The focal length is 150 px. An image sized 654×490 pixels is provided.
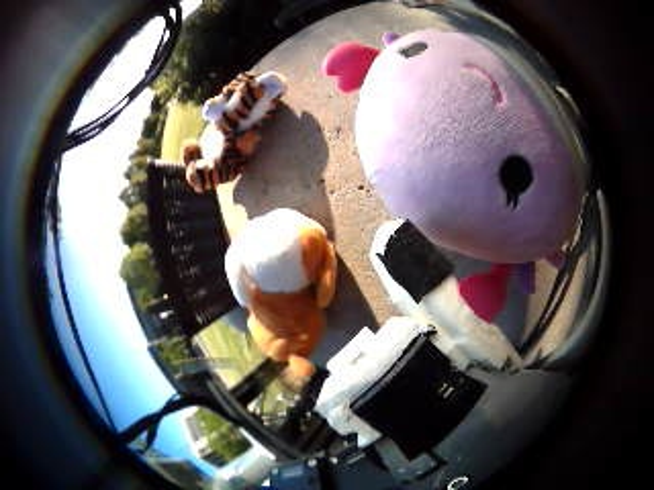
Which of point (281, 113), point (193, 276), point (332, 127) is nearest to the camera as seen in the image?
point (332, 127)

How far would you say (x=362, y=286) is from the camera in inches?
6.09

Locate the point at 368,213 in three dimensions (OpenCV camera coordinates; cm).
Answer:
(3.9, -2.5, 13.4)

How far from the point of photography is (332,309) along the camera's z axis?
0.185 meters

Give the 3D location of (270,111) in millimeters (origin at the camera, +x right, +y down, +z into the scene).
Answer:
(-63, -151, 140)

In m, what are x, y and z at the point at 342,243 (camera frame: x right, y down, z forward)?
(0.017, 0.003, 0.155)

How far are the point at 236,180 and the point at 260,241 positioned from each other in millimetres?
184

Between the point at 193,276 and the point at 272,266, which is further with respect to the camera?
the point at 193,276

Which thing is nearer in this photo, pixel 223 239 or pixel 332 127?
pixel 332 127

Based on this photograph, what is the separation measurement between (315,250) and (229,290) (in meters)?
0.244

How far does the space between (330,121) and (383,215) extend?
0.352ft

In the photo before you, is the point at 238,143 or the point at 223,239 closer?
the point at 238,143

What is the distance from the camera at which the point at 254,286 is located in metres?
0.119

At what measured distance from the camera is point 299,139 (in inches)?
5.99

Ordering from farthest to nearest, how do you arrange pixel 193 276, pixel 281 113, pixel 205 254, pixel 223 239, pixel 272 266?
1. pixel 223 239
2. pixel 205 254
3. pixel 193 276
4. pixel 281 113
5. pixel 272 266

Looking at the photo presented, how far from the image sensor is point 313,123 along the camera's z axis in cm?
13.9

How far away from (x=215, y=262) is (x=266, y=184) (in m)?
0.184

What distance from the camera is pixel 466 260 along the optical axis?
0.099m

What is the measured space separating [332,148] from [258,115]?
3.75 inches

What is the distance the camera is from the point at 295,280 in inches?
4.84

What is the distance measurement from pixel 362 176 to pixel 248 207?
6.97 inches

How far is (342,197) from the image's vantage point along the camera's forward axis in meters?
0.143

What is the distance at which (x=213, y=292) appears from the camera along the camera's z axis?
23.5 cm
